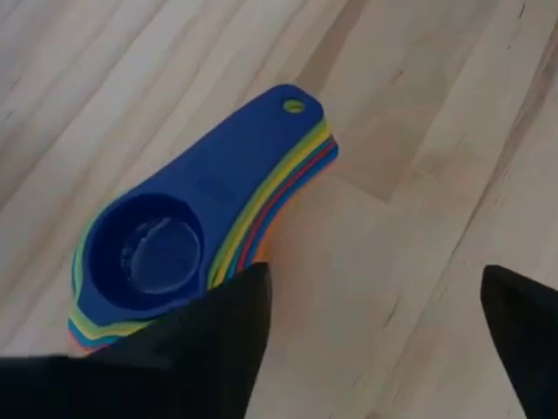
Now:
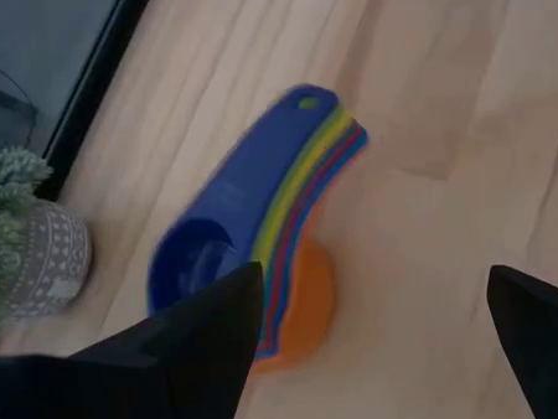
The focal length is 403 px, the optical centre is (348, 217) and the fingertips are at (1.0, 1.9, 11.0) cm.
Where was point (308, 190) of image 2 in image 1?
[280, 193]
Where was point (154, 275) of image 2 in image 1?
[93, 244]
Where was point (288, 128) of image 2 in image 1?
[272, 127]
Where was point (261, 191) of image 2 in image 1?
[239, 184]
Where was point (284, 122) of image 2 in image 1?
[267, 119]
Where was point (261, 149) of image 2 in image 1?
[242, 140]
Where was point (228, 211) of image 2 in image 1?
[201, 195]
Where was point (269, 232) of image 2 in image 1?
[242, 226]
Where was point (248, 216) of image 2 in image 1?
[226, 206]
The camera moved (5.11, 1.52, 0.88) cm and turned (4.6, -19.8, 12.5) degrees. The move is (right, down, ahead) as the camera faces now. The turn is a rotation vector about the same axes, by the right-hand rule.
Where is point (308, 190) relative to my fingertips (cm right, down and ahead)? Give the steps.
In image 1: (280, 193)
Lens distortion: small
With the camera's turn undone = (280, 193) rotated by (-4.6, 19.8, -12.5) degrees = (420, 225)
Parallax in x = 420 - 308 = 112 px
Pixels from centre = 420 - 348 = 72 px
Depth = (focal length * move right - pixels from centre * move ahead) / parallax = (403 * 5.11 - 72 * 0.88) / 112 = (2059.33 - 63.36) / 112 = 1995.97 / 112 = 17.8 cm
Right of the camera = (x - centre x) * depth / focal length = (308 - 348) * 17.8 / 403 = -1.8 cm
Down from the camera = (y - centre y) * depth / focal length = (190 - 217) * 17.8 / 403 = -1.2 cm
Offset = (right, down, depth) - fingertips = (-1.8, -1.2, 17.8) - (1.0, 1.9, 11.0) = (-2.8, -3.1, 6.8) cm
Would closing now pinch that exact spot? no
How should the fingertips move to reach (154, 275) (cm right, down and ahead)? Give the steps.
In image 1: (93, 244)
Lens distortion: small
With the camera's turn undone = (93, 244) rotated by (-4.6, 19.8, -12.5) degrees = (269, 305)
Parallax in x = 269 - 154 = 115 px
Pixels from centre = 269 - 348 = -79 px
Depth = (focal length * move right - pixels from centre * move ahead) / parallax = (403 * 5.11 - (-79) * 0.88) / 115 = (2059.33 - (-69.52)) / 115 = 2128.85 / 115 = 18.5 cm
Right of the camera = (x - centre x) * depth / focal length = (154 - 348) * 18.5 / 403 = -8.9 cm
Down from the camera = (y - centre y) * depth / focal length = (275 - 217) * 18.5 / 403 = 2.7 cm
Offset = (right, down, depth) - fingertips = (-8.9, 2.7, 18.5) - (1.0, 1.9, 11.0) = (-9.9, 0.8, 7.5) cm
Would closing now pinch that exact spot? no
